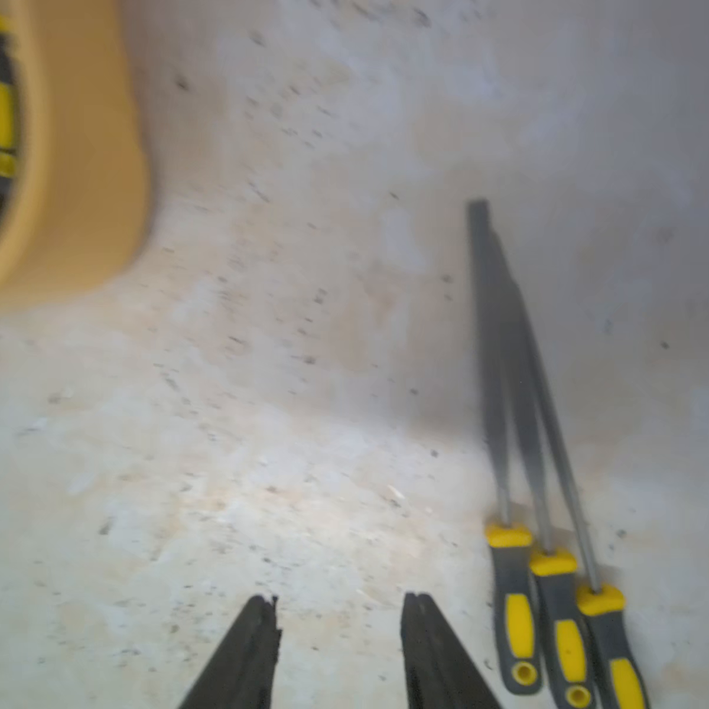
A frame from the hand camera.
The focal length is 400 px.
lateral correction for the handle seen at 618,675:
right
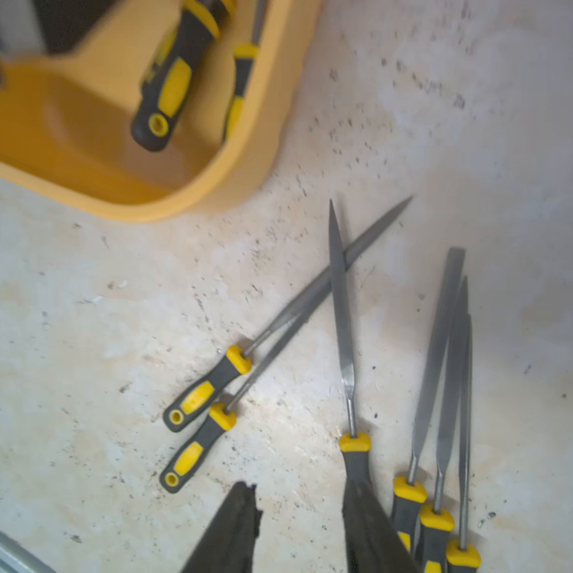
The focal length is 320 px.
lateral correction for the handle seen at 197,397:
left
